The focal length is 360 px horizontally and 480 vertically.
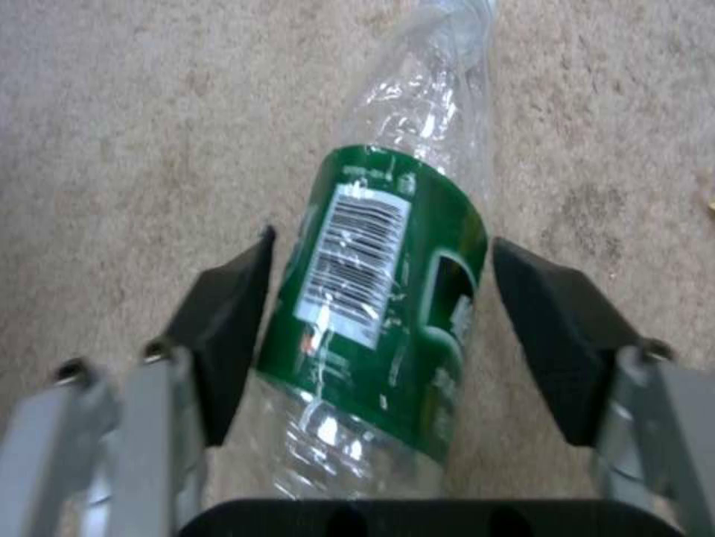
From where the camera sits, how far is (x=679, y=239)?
0.151m

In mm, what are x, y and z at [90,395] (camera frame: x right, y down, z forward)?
(-53, 19, 71)

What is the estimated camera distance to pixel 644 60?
170 mm

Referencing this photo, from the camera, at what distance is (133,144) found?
169 mm

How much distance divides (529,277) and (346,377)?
57mm

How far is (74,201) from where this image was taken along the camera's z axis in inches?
6.47

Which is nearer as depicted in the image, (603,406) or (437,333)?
(603,406)

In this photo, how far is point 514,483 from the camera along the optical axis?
139 mm

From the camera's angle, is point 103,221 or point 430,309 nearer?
point 430,309

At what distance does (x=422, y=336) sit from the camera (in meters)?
0.101

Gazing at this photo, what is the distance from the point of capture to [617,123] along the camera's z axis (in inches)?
6.41

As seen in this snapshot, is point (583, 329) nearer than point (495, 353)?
Yes

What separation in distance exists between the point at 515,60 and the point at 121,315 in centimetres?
19.8

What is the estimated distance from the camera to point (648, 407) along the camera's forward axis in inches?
2.84

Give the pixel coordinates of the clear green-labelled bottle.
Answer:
(380, 298)

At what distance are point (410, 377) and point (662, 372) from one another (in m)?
0.054

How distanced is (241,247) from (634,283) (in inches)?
6.49

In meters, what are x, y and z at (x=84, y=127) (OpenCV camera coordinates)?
(-0.130, -0.051, 0.172)
